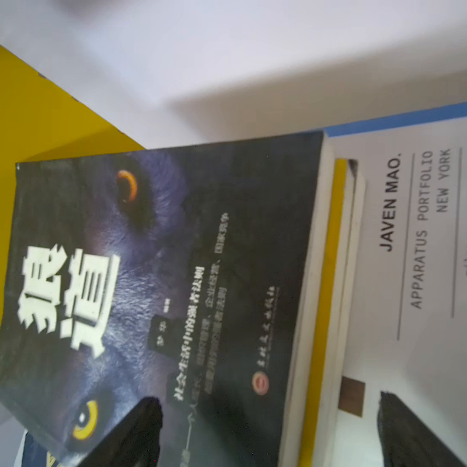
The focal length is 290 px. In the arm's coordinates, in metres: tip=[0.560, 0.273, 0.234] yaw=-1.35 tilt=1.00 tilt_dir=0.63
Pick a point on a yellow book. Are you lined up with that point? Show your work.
Yellow book: pixel (323, 309)
Where the gripper would land if lowered straight down: (261, 410)
Offset right in the picture ~ 0.022 m
Offset up in the picture ~ 0.030 m
Picture right, in the arm's axes = (cos(yaw), sin(yaw)) = (cos(-1.35), sin(-1.35)) = (0.219, -0.976)
Picture up, in the arm's axes = (-sin(yaw), cos(yaw)) = (0.976, 0.219)
Move = offset right * picture right + offset up * picture up = 0.022 * (0.219, -0.976) + 0.030 * (0.976, 0.219) = (0.034, -0.015) m
New position = tip + move = (0.560, 0.273) + (0.034, -0.015) = (0.594, 0.258) m
Distance to move = sqrt(0.034**2 + (-0.015)**2) = 0.037 m
Lined up (within 0.02 m)? 0.037 >= 0.02, so no
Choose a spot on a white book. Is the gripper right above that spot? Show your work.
White book: pixel (435, 273)
Where the gripper would land if lowered straight down: (261, 410)
Offset right in the picture ~ 0.059 m
Offset up in the picture ~ 0.044 m
Picture right, in the arm's axes = (cos(yaw), sin(yaw)) = (cos(-1.35), sin(-1.35)) = (0.219, -0.976)
Picture up, in the arm's axes = (-sin(yaw), cos(yaw)) = (0.976, 0.219)
Move = offset right * picture right + offset up * picture up = 0.059 * (0.219, -0.976) + 0.044 * (0.976, 0.219) = (0.056, -0.048) m
New position = tip + move = (0.560, 0.273) + (0.056, -0.048) = (0.616, 0.225) m
Distance to move = sqrt(0.056**2 + (-0.048)**2) = 0.074 m
Lined up (within 0.02 m)? 0.074 >= 0.02, so no
